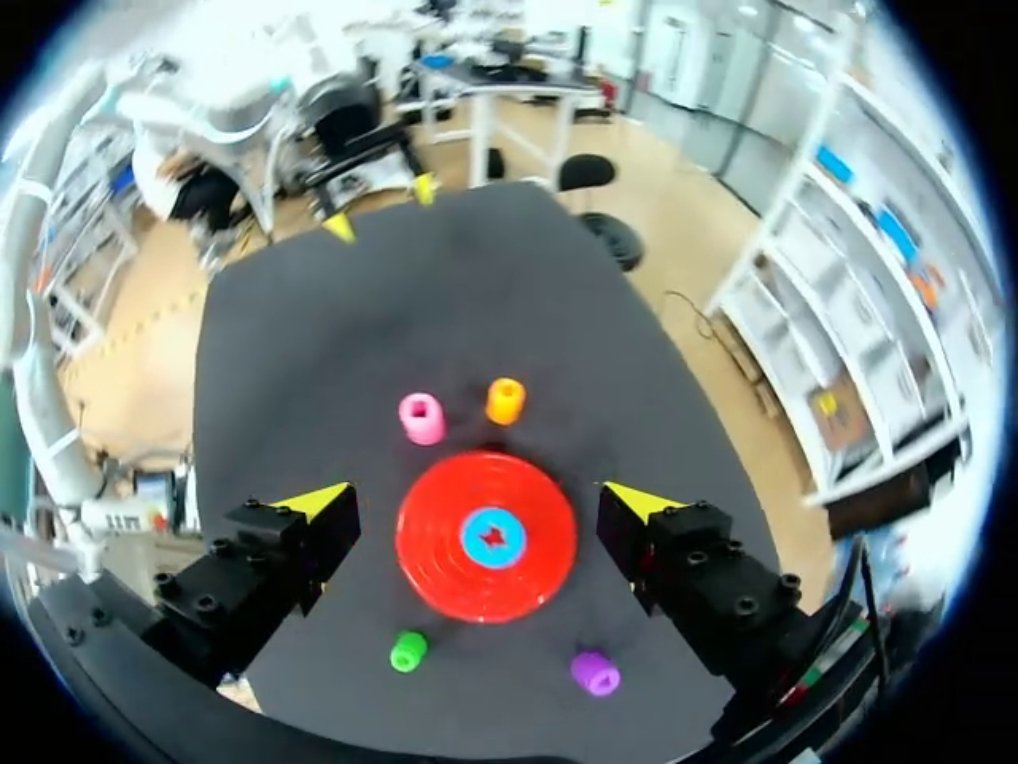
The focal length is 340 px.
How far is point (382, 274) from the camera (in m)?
0.460
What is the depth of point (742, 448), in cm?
109.6
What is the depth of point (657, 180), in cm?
205.3
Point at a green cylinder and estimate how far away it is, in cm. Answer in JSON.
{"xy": [407, 653], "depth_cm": 20.5}
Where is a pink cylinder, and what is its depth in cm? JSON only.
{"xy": [422, 417], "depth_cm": 32.3}
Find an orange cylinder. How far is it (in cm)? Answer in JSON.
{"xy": [506, 397], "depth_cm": 33.3}
